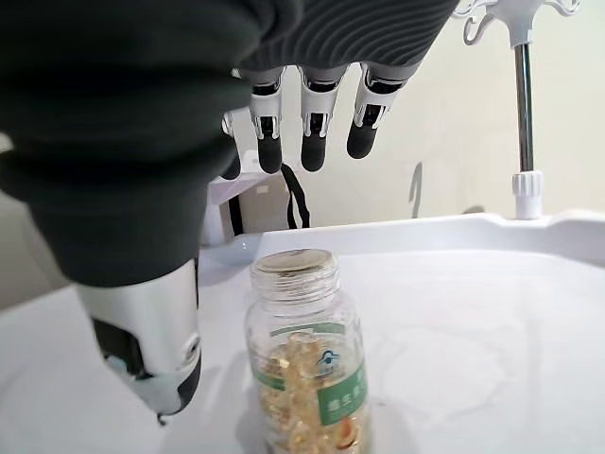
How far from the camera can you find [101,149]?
0.142ft

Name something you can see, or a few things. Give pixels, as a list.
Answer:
- white pole stand [523, 96]

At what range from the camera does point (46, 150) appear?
4.3cm
